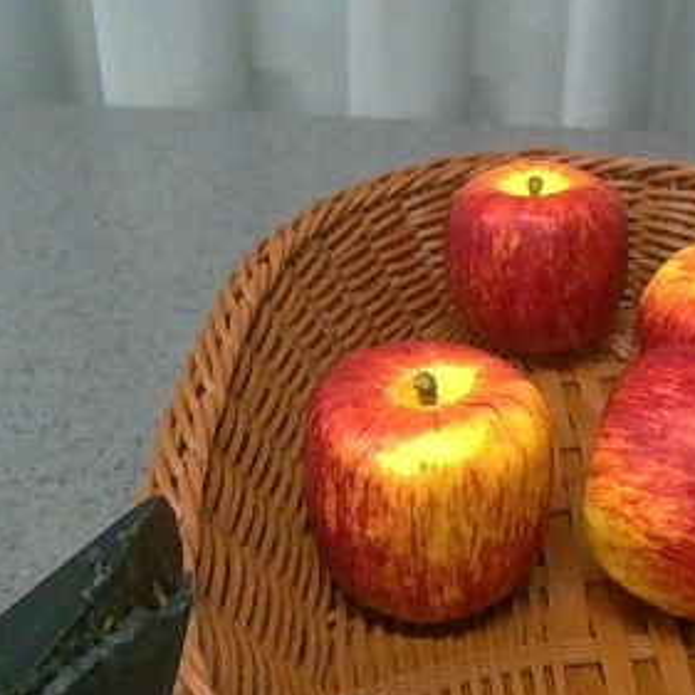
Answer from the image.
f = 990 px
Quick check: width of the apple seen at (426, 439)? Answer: ~6.2 centimeters
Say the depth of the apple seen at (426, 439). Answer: ~23.8 centimeters
